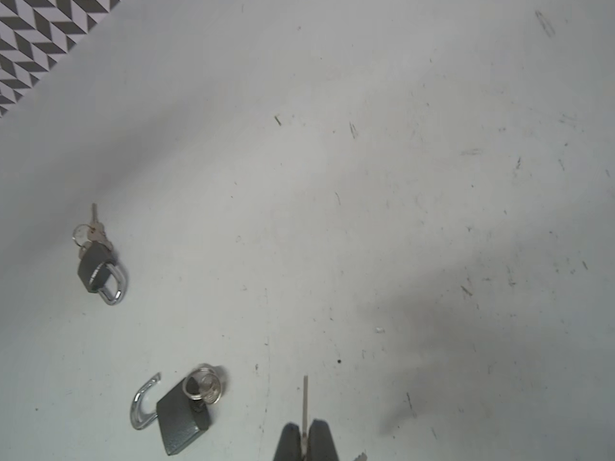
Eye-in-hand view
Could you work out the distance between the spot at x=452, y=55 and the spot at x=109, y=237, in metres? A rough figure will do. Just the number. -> 0.29
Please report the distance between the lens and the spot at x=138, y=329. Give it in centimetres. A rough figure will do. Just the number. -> 23
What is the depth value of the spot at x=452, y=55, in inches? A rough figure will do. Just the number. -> 7
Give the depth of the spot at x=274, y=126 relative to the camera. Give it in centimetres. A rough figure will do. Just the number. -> 23
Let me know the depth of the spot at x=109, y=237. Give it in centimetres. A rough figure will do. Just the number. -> 29
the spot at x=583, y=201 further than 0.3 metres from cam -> No.
